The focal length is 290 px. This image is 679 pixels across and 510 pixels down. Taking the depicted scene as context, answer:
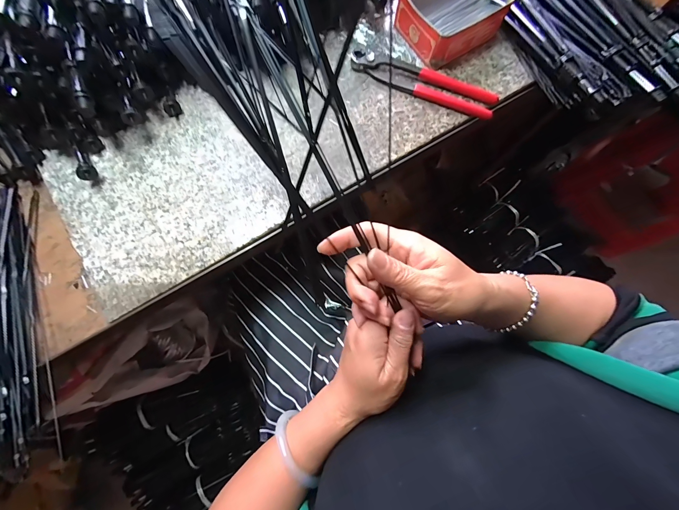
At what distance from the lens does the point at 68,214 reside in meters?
0.35

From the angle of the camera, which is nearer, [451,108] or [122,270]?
[122,270]

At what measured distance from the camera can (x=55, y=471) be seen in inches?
33.63

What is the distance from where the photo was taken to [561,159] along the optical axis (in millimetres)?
1213

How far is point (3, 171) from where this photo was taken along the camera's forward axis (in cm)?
37.6

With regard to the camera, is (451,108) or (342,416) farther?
(451,108)

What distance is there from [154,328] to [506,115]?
1112 mm

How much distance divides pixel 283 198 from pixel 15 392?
1.155ft

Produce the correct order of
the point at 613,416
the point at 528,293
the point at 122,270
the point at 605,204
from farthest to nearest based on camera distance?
the point at 605,204, the point at 122,270, the point at 528,293, the point at 613,416

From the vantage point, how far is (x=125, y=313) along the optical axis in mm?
330

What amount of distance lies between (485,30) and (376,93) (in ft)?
0.54

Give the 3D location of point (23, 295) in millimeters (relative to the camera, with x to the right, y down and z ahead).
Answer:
(-375, 48, 341)

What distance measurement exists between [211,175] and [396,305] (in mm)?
278

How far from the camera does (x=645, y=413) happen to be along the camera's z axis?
0.19m

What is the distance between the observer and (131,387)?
66.3cm

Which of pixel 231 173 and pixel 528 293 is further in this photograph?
pixel 231 173

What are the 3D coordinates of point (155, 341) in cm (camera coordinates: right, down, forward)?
(-46.4, 21.7, 72.5)

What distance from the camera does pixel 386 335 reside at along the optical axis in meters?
0.24

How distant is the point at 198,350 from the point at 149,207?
1.749 ft

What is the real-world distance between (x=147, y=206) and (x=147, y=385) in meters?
0.55

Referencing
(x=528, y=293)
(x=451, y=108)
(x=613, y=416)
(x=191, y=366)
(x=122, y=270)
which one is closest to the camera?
(x=613, y=416)

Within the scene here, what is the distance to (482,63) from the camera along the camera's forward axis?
394 mm

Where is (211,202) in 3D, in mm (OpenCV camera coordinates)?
(-158, -64, 354)
